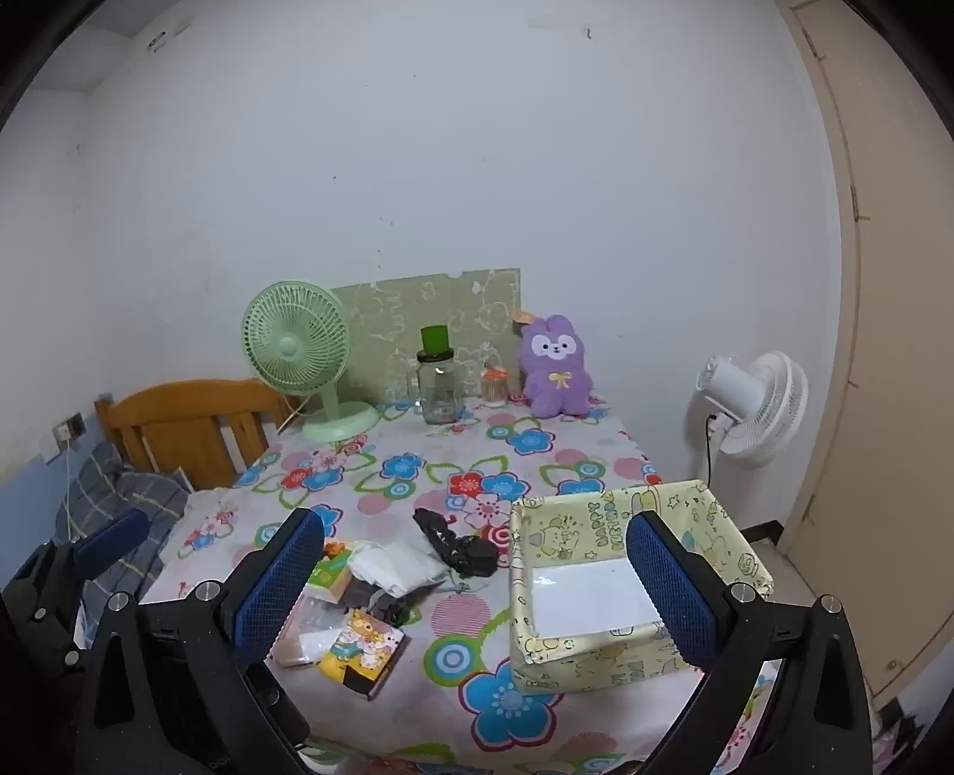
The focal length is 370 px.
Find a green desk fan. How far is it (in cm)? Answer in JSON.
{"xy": [296, 337], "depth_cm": 56.6}
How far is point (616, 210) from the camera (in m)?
0.68
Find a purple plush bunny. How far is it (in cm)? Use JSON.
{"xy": [558, 386], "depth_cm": 68.8}
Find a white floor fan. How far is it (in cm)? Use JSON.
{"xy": [760, 402], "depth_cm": 63.1}
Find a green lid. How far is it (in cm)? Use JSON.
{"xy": [435, 340], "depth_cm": 67.4}
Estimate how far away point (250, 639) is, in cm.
7.4
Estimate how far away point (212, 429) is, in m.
0.86
